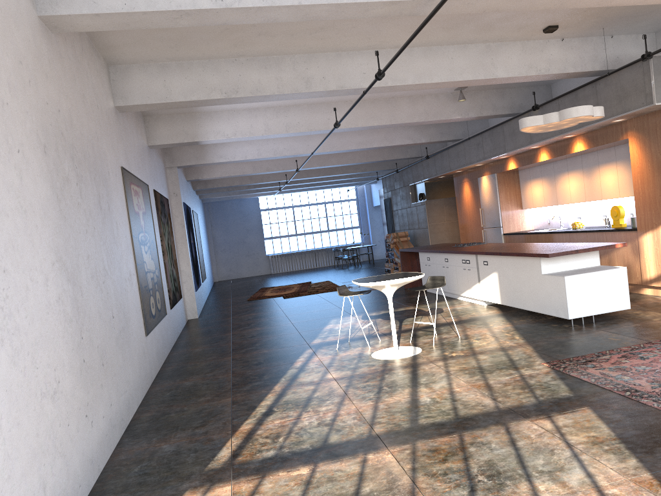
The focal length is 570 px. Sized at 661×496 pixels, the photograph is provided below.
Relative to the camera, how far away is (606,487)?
3.15m

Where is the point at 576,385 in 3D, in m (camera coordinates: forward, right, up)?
(4.97, 1.92, -1.08)

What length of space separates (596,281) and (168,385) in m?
5.49

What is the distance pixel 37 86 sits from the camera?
13.3ft

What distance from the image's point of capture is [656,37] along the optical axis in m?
8.69

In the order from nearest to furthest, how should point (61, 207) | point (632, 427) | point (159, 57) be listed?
point (632, 427) → point (61, 207) → point (159, 57)

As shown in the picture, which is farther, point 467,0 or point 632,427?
point 467,0

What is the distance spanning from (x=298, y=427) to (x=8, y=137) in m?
2.99

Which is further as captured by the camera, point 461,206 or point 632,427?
point 461,206

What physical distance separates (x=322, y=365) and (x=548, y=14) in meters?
5.23

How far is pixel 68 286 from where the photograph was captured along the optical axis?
415 cm

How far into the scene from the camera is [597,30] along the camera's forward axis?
8.21 m

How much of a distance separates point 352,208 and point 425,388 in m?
22.1

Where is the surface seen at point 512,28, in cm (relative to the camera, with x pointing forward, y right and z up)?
(763, 210, 309)

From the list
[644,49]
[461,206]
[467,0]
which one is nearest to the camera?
[467,0]

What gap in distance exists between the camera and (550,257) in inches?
287

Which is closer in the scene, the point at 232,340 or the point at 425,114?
the point at 232,340

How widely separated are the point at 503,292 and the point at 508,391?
4.09m

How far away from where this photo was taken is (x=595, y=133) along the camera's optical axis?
375 inches

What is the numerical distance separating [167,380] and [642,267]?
23.4 feet

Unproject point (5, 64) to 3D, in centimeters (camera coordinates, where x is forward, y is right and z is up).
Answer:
(347, -212, 119)

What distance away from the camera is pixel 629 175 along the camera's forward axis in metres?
9.67

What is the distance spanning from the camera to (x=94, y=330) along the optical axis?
4.70 m
